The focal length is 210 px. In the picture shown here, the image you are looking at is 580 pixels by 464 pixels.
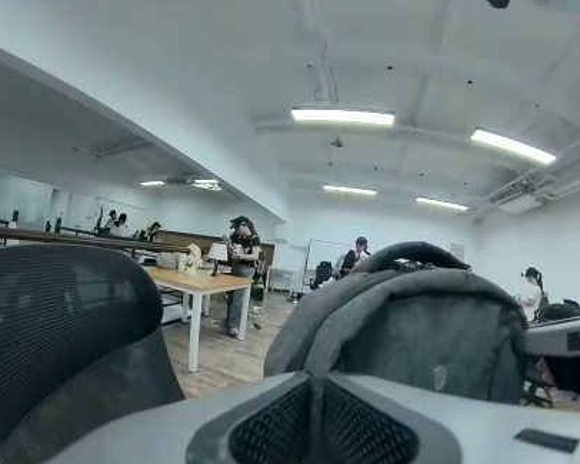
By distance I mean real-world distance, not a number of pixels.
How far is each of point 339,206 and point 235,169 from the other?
3.420 meters

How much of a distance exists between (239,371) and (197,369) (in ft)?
1.251

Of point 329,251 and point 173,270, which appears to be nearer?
point 173,270

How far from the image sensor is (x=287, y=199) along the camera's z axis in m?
6.647

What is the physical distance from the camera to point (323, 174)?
5761 millimetres

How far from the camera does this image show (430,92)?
2537 mm

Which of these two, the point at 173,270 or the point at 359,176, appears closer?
the point at 173,270

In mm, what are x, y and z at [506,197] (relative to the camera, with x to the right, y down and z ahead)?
(4166, -843, 3047)

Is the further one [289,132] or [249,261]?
[289,132]

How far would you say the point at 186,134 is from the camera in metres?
2.724

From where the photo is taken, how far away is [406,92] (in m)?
2.747

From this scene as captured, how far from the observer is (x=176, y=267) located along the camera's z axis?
241.8 cm

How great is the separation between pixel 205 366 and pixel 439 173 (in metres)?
5.725

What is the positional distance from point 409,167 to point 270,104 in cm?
331.9

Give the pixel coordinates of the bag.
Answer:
(417, 323)

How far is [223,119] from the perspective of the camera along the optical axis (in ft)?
11.249

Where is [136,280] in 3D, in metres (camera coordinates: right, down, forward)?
(-0.257, 0.073, 0.317)

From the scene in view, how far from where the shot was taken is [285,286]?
6.491 m
